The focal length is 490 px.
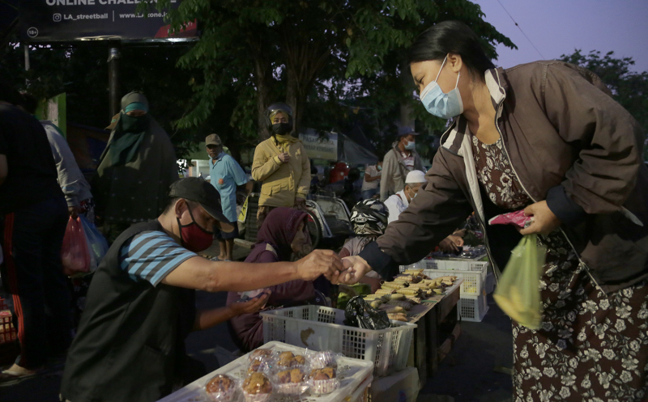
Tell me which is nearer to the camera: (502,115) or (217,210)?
(502,115)

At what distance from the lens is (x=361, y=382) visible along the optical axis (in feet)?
7.20

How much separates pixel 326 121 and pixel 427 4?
25.0 feet

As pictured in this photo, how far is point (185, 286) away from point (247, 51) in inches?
352

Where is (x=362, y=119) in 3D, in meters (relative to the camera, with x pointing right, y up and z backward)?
(2.09, 4.45, -26.45)

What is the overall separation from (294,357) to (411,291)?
191 centimetres

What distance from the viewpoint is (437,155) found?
2.34 meters

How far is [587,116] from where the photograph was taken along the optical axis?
1648 millimetres

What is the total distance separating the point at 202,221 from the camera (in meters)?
2.28

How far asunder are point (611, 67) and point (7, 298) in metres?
36.3

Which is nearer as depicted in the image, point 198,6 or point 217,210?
point 217,210

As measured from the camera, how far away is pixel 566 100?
1.72m

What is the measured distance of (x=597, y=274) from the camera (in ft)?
5.97

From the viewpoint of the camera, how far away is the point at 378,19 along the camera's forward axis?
8352 millimetres

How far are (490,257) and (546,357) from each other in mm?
463

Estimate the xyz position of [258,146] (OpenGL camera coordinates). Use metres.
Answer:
(-0.87, 0.72, -6.49)

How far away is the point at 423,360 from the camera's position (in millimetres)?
3564

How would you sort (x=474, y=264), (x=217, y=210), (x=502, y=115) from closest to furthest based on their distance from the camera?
(x=502, y=115) < (x=217, y=210) < (x=474, y=264)

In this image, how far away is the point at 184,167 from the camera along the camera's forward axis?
1437cm

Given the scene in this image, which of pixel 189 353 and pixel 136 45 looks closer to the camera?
pixel 189 353

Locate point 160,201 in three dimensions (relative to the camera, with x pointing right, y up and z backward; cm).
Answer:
(-146, 0, -436)

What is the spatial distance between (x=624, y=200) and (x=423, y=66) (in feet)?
3.04

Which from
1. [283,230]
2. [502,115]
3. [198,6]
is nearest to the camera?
[502,115]
